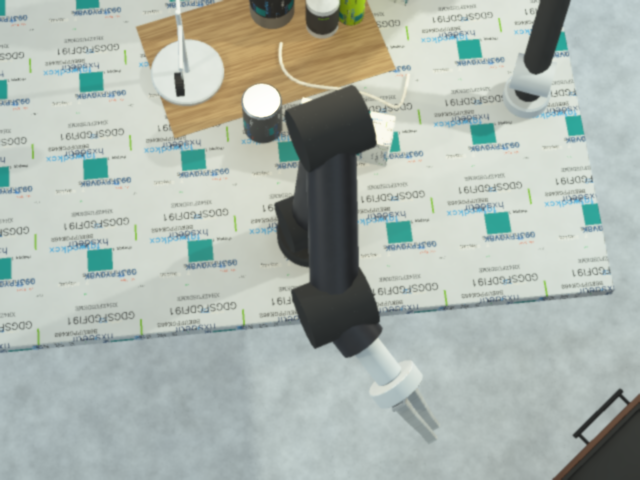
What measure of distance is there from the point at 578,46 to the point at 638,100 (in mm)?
211

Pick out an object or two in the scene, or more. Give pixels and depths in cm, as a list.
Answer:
- can (262, 113): 248.8 cm

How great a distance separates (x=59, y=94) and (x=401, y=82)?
657mm

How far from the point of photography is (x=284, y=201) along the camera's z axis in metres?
2.41

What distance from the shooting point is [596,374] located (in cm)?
322.8

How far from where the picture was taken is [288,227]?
2.38m

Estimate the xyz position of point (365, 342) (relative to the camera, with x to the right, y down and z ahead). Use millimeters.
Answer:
(67, 151, 2018)

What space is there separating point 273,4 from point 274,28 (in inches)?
3.52

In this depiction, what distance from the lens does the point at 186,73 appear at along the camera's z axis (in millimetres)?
2625

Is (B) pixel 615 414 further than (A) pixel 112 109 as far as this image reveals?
Yes

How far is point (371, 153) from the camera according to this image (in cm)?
253.3

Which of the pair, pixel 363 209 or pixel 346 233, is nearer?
pixel 346 233

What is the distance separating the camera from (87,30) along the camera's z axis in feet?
8.78

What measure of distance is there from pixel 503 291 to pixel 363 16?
2.023 feet

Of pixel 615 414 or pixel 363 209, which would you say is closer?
pixel 363 209

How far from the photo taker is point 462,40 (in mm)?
2675

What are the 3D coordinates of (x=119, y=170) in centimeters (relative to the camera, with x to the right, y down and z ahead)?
(-37.6, -13.0, 256.6)

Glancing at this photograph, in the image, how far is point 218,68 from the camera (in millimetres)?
2629
